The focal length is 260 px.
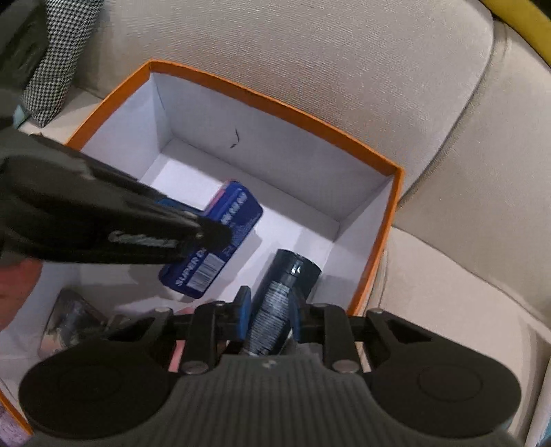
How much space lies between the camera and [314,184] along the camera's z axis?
239 millimetres

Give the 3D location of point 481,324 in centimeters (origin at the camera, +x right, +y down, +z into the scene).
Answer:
(28.7, 12.7, 26.0)

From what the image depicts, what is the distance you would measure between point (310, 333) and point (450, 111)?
0.271 m

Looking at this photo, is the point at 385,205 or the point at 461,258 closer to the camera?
the point at 385,205

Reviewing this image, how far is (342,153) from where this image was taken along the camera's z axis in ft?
0.620

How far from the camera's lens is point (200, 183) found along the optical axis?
26.3cm

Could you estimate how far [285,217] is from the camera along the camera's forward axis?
0.264m

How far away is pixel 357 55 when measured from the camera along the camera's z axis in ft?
0.683

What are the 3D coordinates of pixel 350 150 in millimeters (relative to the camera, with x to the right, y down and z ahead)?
(54, -64, 183)

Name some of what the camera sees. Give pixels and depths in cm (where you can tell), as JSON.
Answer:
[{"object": "can", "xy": [279, 299], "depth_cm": 21.2}, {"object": "houndstooth cushion", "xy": [59, 61]}]

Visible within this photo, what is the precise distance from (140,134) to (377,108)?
25.1cm

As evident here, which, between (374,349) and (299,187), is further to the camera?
(299,187)

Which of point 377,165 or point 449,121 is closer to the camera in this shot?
point 377,165

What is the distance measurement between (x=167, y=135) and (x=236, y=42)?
0.454ft

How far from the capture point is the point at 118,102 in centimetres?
17.1

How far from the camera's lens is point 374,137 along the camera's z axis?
25.7 cm

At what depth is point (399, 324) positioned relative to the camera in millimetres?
81

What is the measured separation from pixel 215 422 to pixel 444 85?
1.022 ft
